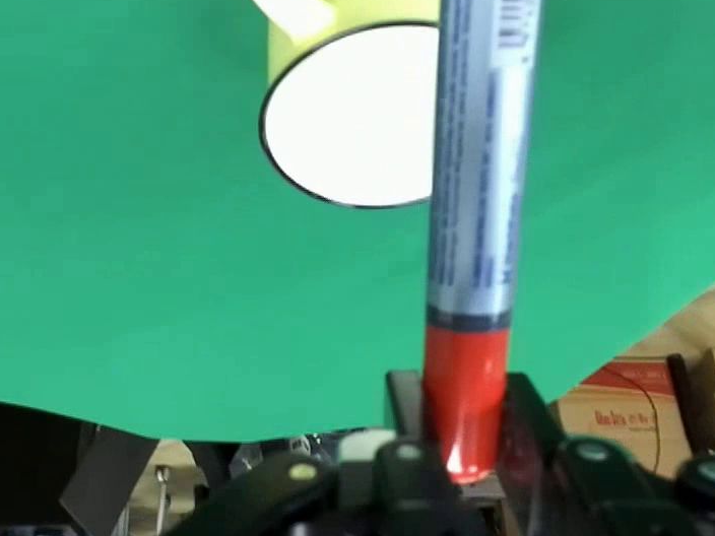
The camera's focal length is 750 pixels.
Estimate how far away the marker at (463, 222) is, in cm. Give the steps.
Physical size ≈ 1.6 cm
Edge pixels: (431, 220), (519, 227)
Size in the image = √((519 - 431)² + (227 - 220)²) = 88 px
Depth = focal length × physical size / size in the image = 750 × 1.6 / 88 = 13.6 cm
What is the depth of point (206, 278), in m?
0.505
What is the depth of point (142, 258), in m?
0.482
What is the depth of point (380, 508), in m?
0.116
